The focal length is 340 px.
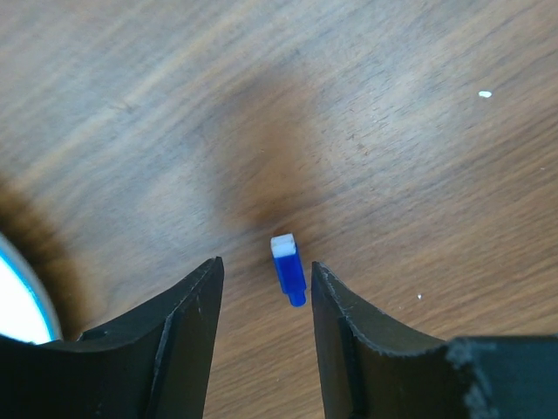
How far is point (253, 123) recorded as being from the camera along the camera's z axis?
6.14 inches

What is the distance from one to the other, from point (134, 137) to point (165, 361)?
0.117 m

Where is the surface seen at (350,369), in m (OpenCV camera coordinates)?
(0.013, 0.031, 0.067)

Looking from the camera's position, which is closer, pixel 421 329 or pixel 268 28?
pixel 268 28

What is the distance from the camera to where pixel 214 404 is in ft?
0.740

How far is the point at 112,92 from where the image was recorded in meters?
0.149

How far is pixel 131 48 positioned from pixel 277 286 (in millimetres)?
135

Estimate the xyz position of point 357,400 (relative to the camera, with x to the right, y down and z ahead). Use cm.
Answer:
(1.3, 3.4, 6.0)

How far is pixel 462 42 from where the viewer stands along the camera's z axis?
145 millimetres

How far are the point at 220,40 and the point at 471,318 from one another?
205 millimetres

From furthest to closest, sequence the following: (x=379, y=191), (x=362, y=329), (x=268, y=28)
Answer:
(x=379, y=191) → (x=268, y=28) → (x=362, y=329)

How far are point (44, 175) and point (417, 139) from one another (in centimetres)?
18.0

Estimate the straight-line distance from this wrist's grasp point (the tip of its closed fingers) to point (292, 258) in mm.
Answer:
26

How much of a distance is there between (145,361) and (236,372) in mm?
170

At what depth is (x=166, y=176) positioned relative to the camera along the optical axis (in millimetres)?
164

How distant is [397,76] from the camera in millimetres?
150

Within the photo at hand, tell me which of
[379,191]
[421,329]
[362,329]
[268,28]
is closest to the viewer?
[362,329]

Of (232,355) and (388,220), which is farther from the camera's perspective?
(232,355)

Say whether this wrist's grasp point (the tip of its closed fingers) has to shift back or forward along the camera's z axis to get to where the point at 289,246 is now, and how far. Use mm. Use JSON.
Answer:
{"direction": "forward", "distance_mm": 22}

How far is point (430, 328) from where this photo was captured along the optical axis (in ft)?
0.674

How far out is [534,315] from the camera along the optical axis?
20.4 centimetres

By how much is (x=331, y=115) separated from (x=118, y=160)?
0.337 ft

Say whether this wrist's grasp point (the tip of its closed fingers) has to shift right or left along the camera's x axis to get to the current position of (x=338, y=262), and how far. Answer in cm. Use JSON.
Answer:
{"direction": "right", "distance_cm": 3.8}

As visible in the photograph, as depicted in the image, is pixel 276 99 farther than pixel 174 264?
No

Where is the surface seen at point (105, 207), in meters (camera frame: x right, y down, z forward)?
(-0.090, -0.003, 0.170)

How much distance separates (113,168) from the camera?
0.162 meters

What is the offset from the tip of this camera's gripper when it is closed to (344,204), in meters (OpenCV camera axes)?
(0.039, -0.028, 0.024)
